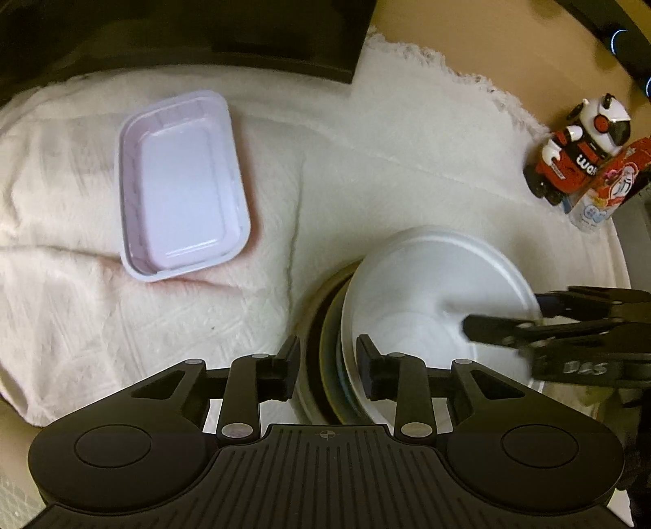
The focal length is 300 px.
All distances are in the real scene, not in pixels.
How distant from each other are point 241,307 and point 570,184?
52.2 centimetres

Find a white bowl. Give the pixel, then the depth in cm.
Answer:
(427, 293), 19.7 cm

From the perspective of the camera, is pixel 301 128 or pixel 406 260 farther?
pixel 301 128

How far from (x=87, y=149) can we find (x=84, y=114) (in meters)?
0.063

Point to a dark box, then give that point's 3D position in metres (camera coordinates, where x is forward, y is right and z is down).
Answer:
(183, 32), at (0.235, -0.158, -0.260)

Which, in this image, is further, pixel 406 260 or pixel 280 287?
pixel 280 287

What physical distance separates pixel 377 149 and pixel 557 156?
0.971 feet

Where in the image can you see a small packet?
(610, 183)

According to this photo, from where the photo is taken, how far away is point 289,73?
0.322 m

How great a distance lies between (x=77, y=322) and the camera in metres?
0.216

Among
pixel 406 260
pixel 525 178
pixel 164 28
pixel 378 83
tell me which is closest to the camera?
pixel 406 260

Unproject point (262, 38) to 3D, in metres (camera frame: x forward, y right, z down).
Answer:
(0.253, -0.067, -0.244)

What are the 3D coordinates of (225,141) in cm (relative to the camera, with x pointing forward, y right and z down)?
(24.8, -9.0, -11.3)

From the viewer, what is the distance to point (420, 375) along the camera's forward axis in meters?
0.086

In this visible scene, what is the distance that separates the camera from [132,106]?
267mm

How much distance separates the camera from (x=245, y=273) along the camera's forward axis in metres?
0.271

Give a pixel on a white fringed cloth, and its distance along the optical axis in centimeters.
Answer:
(387,142), 37.0 centimeters

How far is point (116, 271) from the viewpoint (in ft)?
0.766

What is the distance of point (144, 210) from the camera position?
0.257 metres

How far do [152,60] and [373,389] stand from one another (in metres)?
0.406

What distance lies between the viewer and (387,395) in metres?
0.108

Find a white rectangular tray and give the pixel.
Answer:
(181,185)
